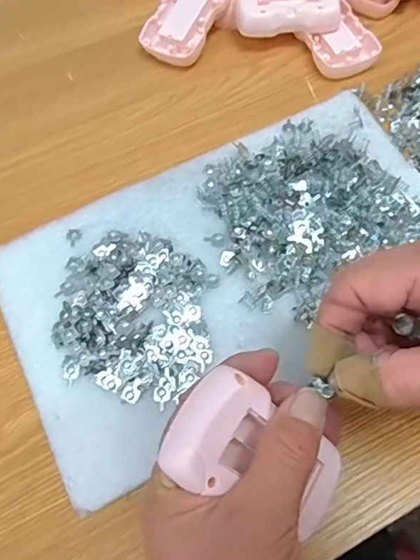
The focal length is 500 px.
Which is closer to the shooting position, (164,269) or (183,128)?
(164,269)

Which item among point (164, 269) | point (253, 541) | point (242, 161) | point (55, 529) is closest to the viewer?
point (253, 541)

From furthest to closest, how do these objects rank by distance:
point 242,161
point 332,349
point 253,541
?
1. point 242,161
2. point 332,349
3. point 253,541

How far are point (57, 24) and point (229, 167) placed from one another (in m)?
0.25

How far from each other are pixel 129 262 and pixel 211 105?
166mm

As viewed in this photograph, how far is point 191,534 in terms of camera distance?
0.19 m

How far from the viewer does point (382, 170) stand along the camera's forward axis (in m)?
0.36

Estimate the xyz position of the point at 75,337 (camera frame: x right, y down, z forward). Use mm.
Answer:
(-83, 36, 311)

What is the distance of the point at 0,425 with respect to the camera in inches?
11.96

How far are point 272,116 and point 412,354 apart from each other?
27.4 cm

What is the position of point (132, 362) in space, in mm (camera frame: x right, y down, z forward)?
(-46, 50, 298)

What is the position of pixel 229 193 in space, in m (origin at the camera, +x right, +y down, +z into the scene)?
(0.015, -0.061, 0.357)

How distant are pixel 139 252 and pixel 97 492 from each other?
5.90 inches

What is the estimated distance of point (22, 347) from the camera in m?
0.31

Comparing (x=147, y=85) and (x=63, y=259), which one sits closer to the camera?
(x=63, y=259)

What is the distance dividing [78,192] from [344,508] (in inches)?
10.96

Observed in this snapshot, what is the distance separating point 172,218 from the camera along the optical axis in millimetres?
354

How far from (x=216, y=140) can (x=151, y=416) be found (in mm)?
220

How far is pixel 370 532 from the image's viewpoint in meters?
0.26

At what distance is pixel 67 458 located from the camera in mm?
281

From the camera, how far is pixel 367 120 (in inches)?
15.18

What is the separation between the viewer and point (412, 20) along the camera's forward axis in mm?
466

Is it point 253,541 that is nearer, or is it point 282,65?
point 253,541
